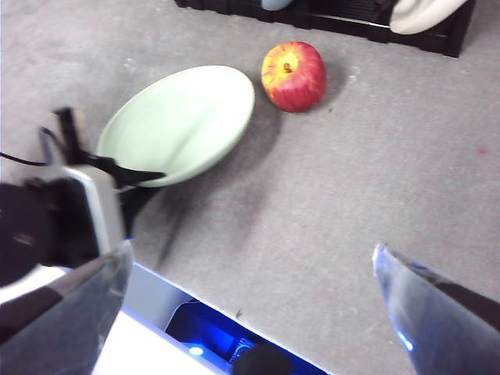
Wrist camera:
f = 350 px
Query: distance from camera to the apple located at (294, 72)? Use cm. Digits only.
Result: 37.0
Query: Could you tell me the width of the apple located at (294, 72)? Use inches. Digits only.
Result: 2.7
